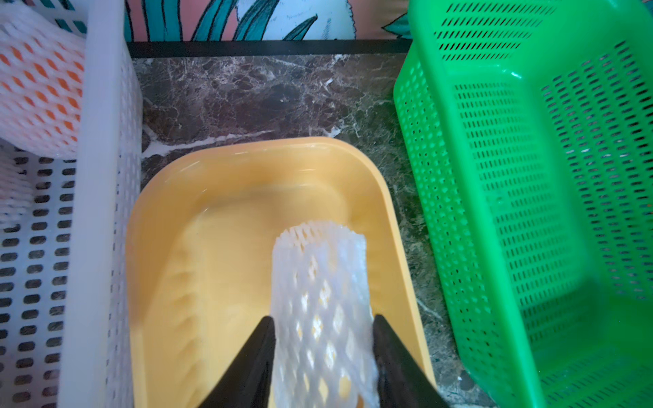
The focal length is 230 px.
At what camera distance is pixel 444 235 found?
0.643 ft

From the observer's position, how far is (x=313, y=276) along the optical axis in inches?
3.47

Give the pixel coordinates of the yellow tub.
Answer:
(318, 141)

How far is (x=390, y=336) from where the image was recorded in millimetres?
79

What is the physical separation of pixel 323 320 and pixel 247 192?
0.14 m

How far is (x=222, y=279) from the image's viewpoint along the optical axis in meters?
0.19

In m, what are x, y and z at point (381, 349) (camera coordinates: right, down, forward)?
(0.020, 0.047, 0.077)

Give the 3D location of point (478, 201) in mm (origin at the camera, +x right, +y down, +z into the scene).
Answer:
(94, 2, 136)

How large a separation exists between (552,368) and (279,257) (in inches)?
11.79

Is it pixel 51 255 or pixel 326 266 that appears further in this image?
pixel 51 255

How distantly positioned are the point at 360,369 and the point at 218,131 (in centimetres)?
20.7

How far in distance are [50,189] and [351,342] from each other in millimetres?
243

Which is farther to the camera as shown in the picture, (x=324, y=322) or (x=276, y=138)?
(x=276, y=138)

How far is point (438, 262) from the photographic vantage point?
0.22 meters

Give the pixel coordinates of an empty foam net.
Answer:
(320, 271)

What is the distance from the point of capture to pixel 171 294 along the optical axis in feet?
0.51

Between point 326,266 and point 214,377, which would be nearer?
point 326,266

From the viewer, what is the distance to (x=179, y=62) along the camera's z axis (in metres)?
0.22

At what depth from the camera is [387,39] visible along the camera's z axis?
29.8cm
